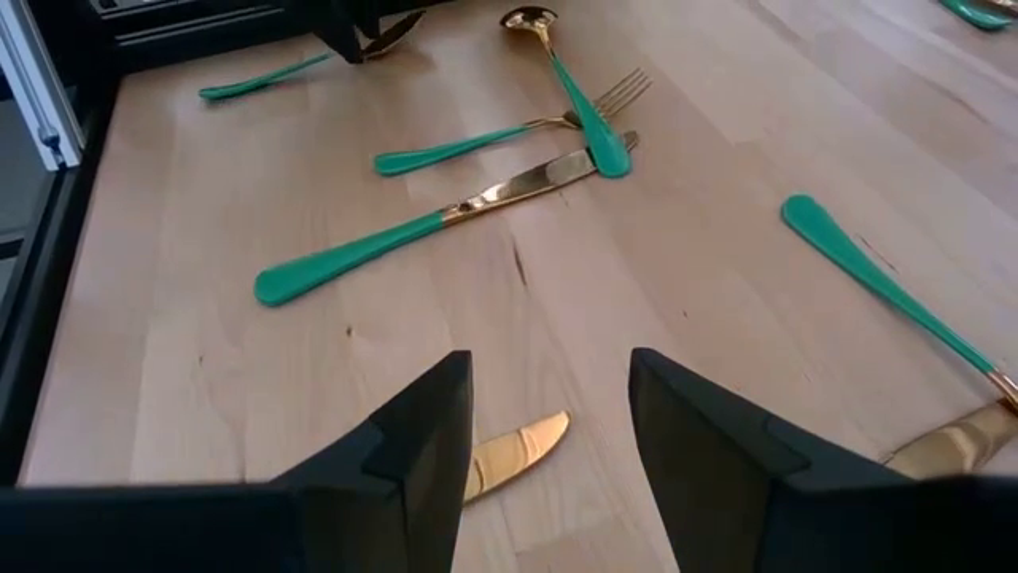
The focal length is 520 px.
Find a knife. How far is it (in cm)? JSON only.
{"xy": [288, 279], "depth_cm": 25.8}
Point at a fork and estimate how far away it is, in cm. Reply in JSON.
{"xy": [393, 164], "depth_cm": 30.6}
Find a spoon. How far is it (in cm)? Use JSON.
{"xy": [598, 132], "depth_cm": 30.5}
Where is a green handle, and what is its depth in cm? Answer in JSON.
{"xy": [807, 217], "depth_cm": 26.2}
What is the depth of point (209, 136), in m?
0.343
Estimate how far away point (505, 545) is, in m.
0.183
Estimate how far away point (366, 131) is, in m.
0.332
